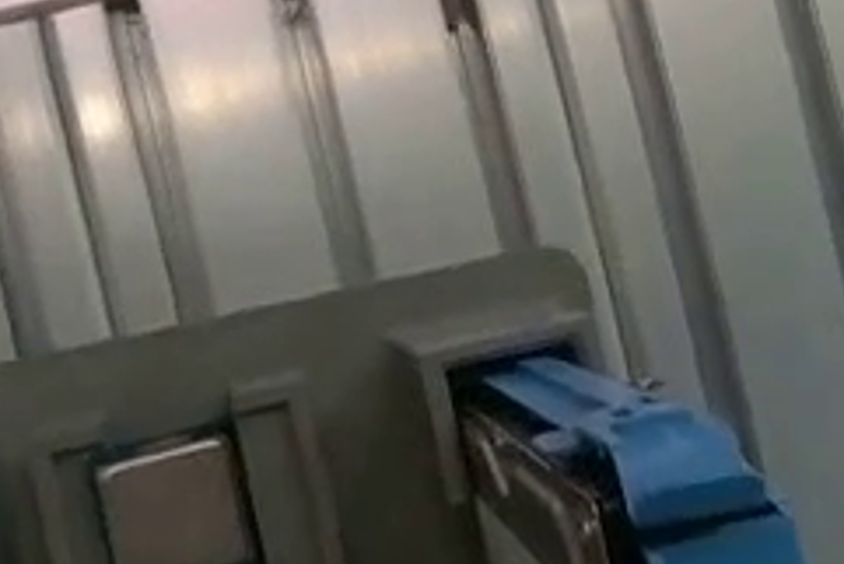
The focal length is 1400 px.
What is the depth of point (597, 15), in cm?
34.0
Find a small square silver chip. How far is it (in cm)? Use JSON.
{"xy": [173, 516], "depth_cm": 31.7}
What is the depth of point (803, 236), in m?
0.34
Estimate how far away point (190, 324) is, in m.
0.33
